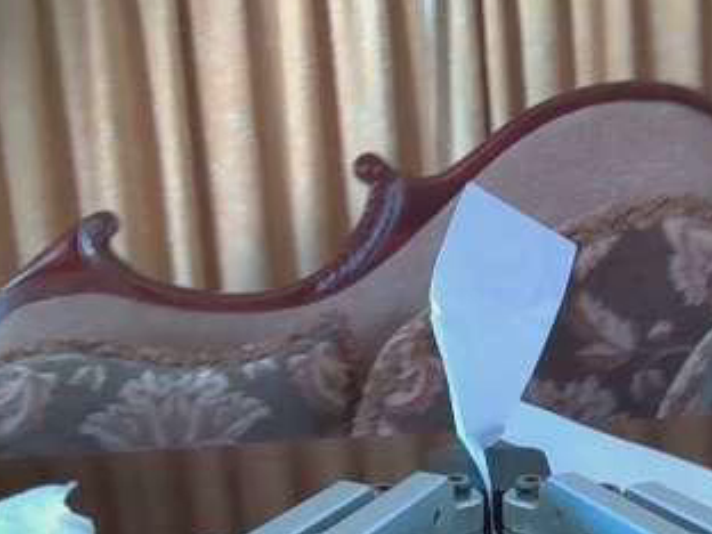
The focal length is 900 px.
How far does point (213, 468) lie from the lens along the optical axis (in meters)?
0.593

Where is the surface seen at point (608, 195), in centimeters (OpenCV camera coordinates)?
(48.0, -13.7, 165.9)

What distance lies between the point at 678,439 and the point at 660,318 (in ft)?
3.101

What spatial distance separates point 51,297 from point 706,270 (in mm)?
1253

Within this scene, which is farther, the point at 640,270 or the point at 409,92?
the point at 409,92

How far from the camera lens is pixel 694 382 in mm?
1183

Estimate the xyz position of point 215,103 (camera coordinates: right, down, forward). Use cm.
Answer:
(-35.3, -41.8, 231.6)

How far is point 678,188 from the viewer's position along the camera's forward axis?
164.0cm

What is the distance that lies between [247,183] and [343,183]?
245 millimetres

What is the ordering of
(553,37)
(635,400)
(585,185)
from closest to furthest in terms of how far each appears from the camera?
(635,400) < (585,185) < (553,37)

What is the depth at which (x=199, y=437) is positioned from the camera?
5.116 ft

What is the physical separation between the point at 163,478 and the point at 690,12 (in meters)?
2.063

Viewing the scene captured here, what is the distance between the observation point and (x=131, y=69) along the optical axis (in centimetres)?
234.2

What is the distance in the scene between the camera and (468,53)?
2245 mm

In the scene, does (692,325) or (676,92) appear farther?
(676,92)

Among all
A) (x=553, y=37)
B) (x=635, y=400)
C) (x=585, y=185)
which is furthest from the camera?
(x=553, y=37)

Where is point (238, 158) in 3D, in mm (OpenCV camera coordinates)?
(-295, -278, 2321)

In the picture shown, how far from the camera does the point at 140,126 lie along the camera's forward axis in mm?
2368

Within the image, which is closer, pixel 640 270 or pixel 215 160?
pixel 640 270

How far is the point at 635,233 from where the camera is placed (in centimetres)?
148.9

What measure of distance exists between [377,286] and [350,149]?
0.628 meters

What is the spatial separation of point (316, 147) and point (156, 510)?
72.41 inches

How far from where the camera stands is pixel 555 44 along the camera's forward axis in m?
2.271
